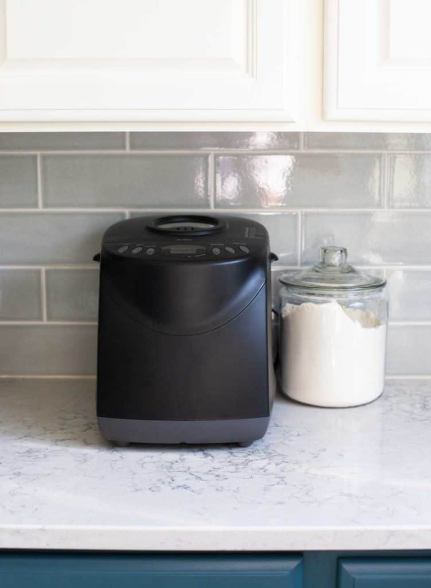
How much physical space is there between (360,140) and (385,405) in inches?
18.0

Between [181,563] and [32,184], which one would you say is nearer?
[181,563]

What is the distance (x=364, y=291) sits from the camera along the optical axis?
1129mm

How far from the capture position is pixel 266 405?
3.25ft

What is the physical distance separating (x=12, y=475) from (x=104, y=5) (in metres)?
0.61

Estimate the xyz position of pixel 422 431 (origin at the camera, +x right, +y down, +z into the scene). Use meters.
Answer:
(0.31, 0.21, 1.08)

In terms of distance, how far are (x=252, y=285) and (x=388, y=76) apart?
0.33 meters

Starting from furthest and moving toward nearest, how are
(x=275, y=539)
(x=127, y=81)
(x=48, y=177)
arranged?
1. (x=48, y=177)
2. (x=127, y=81)
3. (x=275, y=539)

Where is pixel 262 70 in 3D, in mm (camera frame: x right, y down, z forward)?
(61, -290, 935)

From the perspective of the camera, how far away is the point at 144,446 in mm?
1032

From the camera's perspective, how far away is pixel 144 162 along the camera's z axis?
126cm

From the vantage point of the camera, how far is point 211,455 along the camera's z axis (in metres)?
1.00

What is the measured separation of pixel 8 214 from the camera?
1.28 m

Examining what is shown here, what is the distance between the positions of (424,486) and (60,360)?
71 centimetres

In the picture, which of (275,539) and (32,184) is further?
(32,184)

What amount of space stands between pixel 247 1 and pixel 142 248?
36 centimetres

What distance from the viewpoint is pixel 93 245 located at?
4.23 feet

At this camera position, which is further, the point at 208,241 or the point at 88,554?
the point at 208,241

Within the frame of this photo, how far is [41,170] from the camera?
50.0 inches

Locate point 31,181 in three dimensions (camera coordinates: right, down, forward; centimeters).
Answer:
(-33, -20, 127)

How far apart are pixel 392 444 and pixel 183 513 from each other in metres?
0.36

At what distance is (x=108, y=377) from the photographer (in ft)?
3.24

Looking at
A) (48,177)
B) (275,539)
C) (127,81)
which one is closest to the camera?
(275,539)
